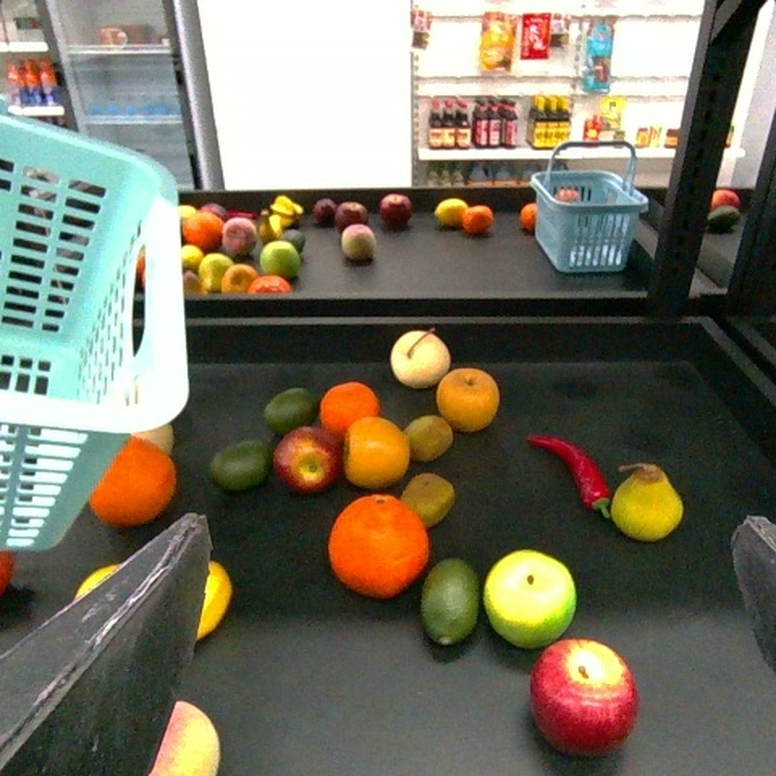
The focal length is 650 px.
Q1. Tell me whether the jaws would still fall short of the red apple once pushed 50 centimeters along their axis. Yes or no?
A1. No.

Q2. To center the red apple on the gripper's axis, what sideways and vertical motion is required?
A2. Right: 11.8 centimeters, then down: 36.1 centimeters.

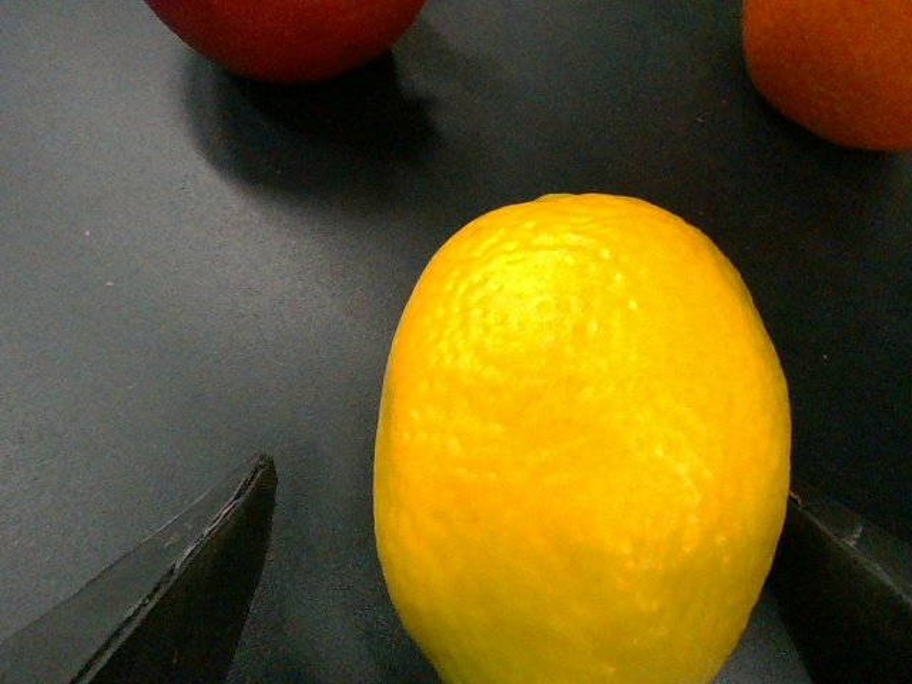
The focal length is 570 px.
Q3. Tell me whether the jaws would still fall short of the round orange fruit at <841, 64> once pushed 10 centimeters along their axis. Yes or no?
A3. No.

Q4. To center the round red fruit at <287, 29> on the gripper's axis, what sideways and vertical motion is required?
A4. Left: 4.5 centimeters, then up: 6.9 centimeters.

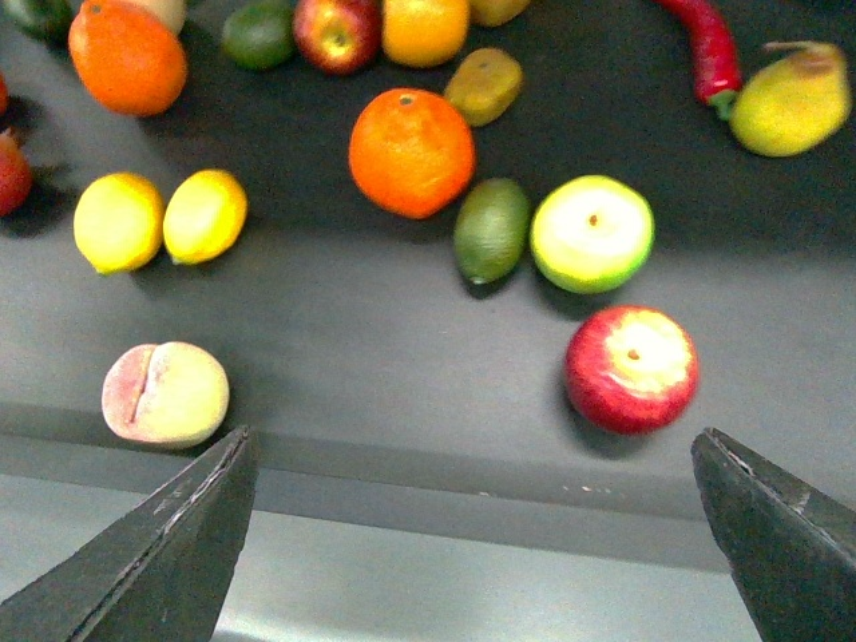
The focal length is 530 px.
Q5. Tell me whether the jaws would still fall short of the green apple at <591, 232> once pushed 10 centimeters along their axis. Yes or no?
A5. Yes.

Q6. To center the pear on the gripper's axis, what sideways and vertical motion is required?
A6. Right: 26.5 centimeters, then up: 1.9 centimeters.

